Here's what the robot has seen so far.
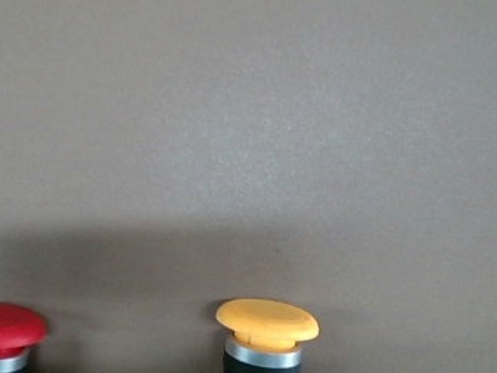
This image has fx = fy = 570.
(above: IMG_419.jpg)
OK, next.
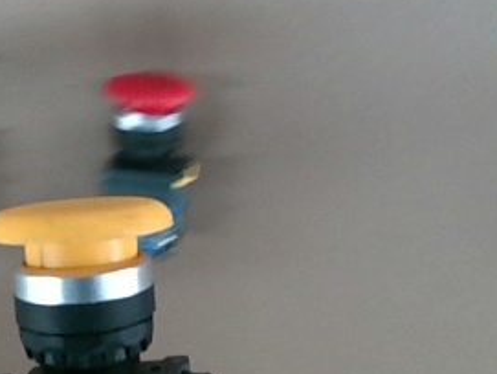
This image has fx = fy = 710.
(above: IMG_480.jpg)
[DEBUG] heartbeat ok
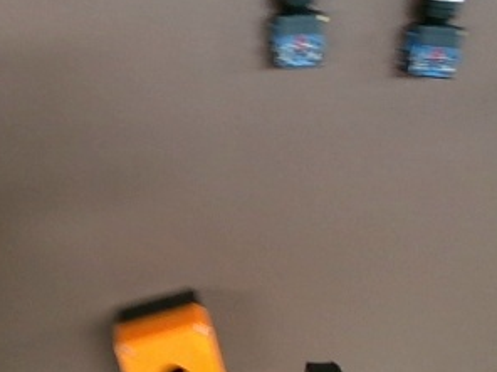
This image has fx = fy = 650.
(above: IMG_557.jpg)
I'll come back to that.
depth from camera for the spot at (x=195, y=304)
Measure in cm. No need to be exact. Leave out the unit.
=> 54
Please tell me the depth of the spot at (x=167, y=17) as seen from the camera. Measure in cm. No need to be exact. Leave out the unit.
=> 49
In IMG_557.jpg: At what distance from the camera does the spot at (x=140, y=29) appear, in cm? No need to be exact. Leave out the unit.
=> 49
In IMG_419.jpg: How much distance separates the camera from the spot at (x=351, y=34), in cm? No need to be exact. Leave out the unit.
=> 24
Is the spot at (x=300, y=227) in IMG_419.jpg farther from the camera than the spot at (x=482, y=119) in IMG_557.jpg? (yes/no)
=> No
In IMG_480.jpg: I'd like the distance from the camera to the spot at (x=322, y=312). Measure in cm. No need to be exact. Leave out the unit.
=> 36
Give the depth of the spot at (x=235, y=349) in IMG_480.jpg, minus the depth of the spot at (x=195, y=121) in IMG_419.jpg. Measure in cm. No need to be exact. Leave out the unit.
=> 13
